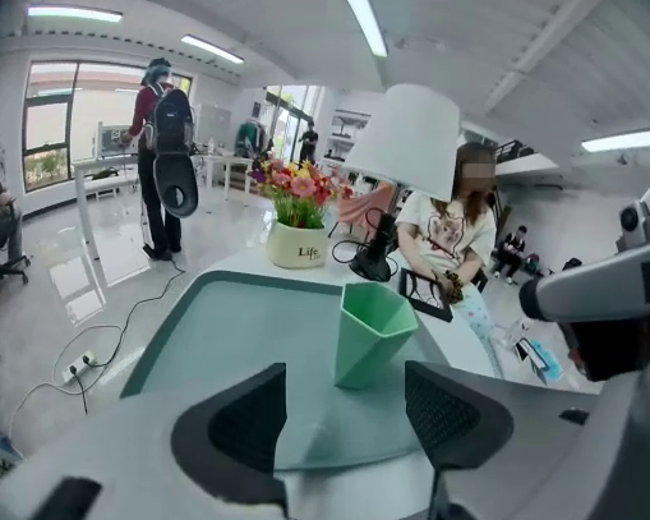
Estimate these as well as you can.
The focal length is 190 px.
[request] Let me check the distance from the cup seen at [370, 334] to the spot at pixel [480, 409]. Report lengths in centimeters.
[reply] Best guess: 8.9 centimeters.
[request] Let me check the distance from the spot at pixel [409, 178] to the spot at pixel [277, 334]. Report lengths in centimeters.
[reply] Best guess: 27.5 centimeters.
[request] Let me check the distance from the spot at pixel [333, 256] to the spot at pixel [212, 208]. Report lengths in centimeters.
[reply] Best guess: 289.1 centimeters.
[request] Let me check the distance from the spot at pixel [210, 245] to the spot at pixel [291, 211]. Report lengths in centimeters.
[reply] Best guess: 171.5 centimeters.
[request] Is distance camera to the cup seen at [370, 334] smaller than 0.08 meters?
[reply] no
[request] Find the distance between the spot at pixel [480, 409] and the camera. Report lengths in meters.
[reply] Estimated at 0.033 meters.
